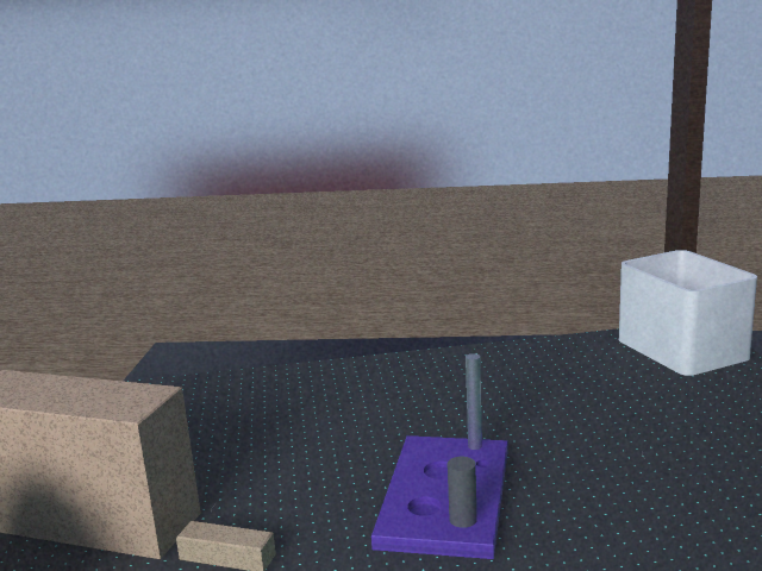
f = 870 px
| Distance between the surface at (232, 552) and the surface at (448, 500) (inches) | 4.9 |
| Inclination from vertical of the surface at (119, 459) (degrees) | 0 |
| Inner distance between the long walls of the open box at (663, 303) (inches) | 2.4 |
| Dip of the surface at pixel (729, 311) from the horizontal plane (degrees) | 90 |
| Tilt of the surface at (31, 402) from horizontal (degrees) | 0 |
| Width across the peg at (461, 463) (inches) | 0.6 |
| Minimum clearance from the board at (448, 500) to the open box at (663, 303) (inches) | 6.9 |
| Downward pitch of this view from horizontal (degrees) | 19 |
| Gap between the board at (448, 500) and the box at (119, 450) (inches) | 4.3 |
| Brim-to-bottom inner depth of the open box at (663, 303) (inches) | 2.5 |
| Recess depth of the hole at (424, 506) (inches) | 0.2 |
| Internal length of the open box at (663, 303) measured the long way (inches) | 3.1 |
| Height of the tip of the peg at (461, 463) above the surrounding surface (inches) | 1.4 |
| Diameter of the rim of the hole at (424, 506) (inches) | 0.8 |
